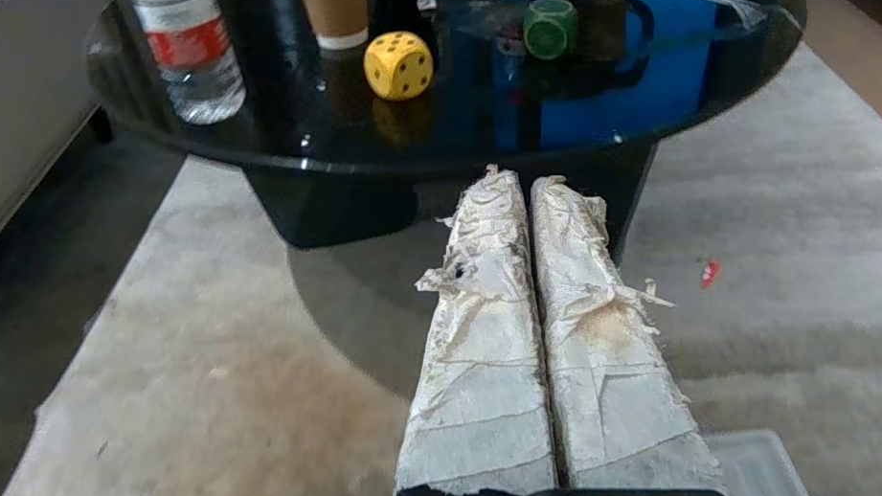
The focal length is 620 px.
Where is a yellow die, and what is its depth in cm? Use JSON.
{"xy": [398, 69], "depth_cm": 58.2}
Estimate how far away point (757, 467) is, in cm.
75.2
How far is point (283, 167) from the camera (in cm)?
53.9
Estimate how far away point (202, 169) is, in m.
1.321
